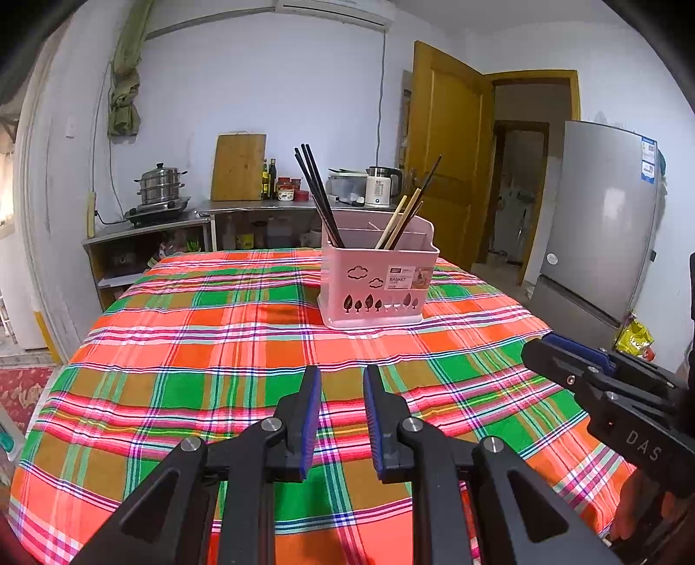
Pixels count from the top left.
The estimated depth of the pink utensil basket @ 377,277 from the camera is 33 centimeters.
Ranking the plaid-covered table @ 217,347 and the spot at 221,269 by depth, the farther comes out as the spot at 221,269.
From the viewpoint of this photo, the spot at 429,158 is 152 centimeters away.
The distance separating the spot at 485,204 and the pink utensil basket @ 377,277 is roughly 210 centimeters.
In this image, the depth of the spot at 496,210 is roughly 309 centimeters.
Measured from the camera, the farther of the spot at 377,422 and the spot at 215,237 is the spot at 215,237.
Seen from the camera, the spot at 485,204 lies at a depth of 191 centimeters.
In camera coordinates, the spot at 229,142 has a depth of 133 centimeters.
